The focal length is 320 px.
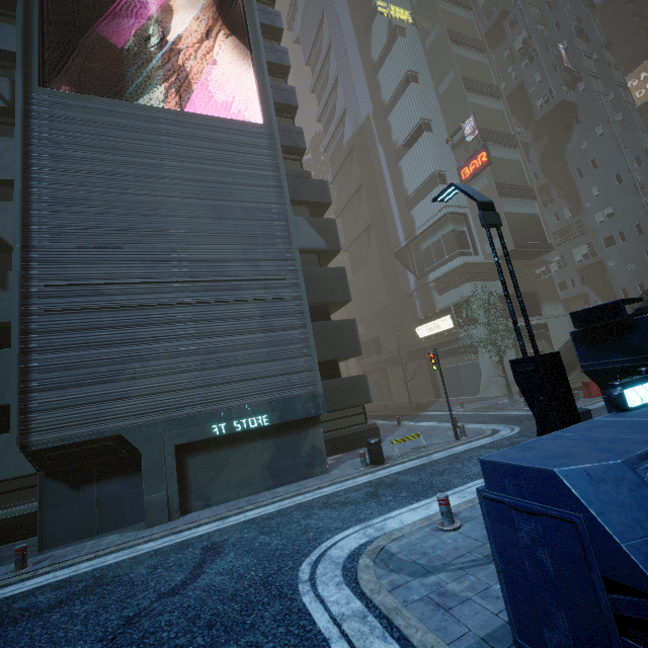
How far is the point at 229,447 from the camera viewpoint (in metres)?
11.2

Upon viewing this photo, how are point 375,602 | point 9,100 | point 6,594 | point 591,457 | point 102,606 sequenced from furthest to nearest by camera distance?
1. point 9,100
2. point 6,594
3. point 102,606
4. point 375,602
5. point 591,457

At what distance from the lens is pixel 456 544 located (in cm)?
585

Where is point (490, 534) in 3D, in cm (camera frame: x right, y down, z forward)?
(193, 244, 376)

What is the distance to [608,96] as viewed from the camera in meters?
37.4

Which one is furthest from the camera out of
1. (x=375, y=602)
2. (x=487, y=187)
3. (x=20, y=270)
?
(x=487, y=187)

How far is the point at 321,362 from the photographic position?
1670 cm

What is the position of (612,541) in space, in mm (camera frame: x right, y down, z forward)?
(2362, 1781, 2656)

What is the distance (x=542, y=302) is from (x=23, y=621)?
38.6 meters

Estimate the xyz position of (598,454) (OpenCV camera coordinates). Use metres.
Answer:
(2.74, 1.30, 3.23)

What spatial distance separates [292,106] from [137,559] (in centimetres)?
2246

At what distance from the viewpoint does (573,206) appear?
4294 centimetres

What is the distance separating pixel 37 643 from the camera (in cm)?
515

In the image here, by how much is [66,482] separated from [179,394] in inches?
157

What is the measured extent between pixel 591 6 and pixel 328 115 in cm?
3651

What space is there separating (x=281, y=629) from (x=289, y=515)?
4330 mm

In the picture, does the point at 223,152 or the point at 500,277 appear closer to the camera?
the point at 500,277

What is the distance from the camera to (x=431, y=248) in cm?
3362

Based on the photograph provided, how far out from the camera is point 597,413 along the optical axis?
563 inches

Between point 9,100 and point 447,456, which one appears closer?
point 447,456

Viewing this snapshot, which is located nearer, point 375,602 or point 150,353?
point 375,602

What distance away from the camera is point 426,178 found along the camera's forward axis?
32.7 meters

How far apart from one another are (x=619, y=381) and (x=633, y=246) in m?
41.4
